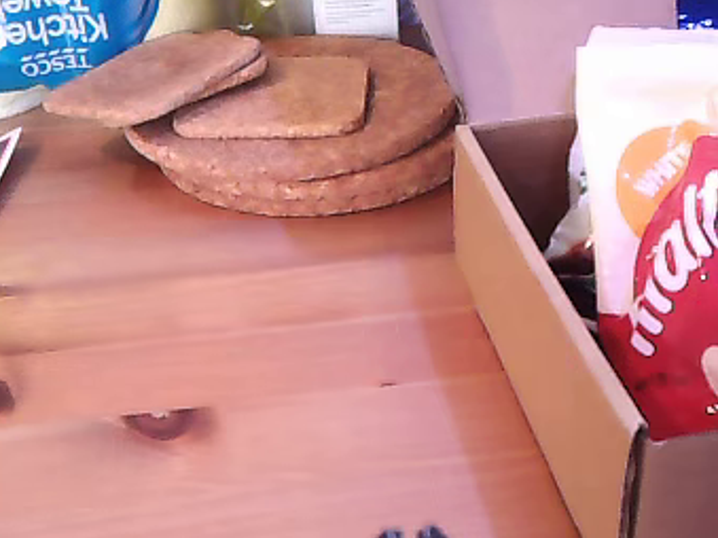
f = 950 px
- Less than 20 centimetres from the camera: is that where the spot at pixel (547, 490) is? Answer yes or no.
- No
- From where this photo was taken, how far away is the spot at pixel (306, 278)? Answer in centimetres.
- Approx. 40.3 centimetres
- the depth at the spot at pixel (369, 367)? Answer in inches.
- Approx. 13.7 inches
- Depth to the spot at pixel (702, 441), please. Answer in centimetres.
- Approx. 23.0 centimetres
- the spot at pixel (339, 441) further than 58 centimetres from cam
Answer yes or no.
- No
